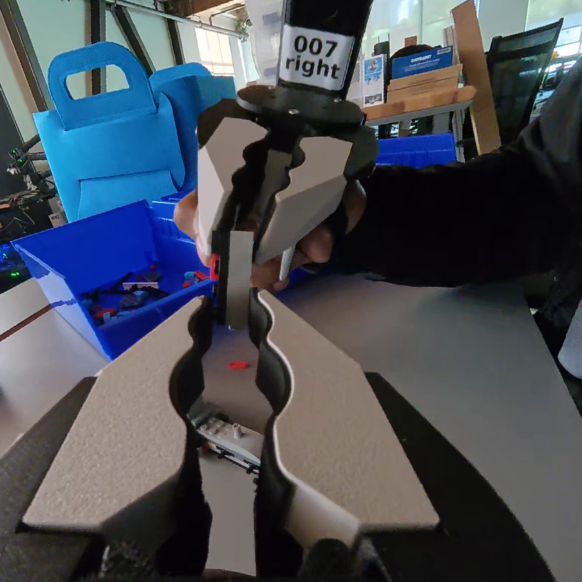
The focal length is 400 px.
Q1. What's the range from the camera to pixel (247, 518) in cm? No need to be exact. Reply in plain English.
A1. I'd say 21 centimetres.

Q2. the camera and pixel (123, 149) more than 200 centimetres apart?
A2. No.

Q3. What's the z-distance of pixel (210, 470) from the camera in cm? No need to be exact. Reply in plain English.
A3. Maybe 24 centimetres.

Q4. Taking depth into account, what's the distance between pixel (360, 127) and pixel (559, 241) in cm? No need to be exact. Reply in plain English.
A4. 22 centimetres

